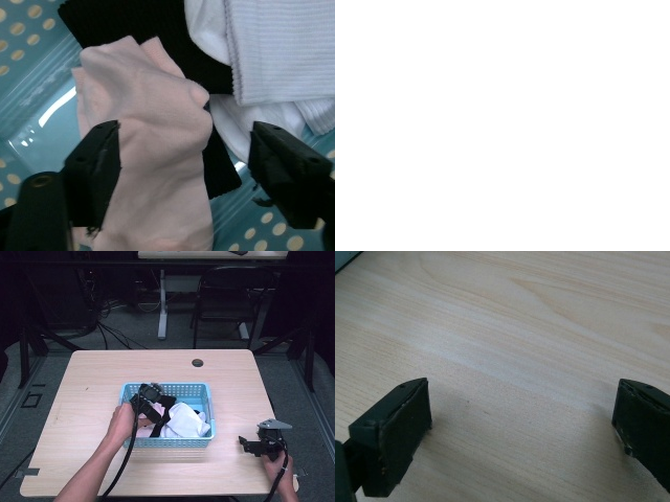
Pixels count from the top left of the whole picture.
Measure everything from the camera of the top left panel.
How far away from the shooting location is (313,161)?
6.9 centimetres

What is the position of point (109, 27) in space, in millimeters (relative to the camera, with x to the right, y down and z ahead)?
(-37, -62, 142)

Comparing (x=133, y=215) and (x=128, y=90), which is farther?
(x=133, y=215)

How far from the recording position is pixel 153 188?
128 millimetres

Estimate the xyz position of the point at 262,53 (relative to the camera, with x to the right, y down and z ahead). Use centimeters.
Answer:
(5.9, -4.5, 14.2)

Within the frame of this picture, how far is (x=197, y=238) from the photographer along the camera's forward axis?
15.8 cm

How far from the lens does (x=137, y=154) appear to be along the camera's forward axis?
0.330 feet

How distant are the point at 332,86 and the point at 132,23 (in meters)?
0.134

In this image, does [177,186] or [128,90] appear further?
[177,186]

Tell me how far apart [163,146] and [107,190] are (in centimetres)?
3.6

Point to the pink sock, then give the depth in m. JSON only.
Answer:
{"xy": [153, 157], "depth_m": 0.100}

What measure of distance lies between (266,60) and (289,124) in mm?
51

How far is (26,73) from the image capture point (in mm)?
166

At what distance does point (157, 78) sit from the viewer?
0.096 m

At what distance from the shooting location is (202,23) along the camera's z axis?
13.9 centimetres

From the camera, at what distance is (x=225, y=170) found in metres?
0.160

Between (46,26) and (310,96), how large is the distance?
0.182 metres
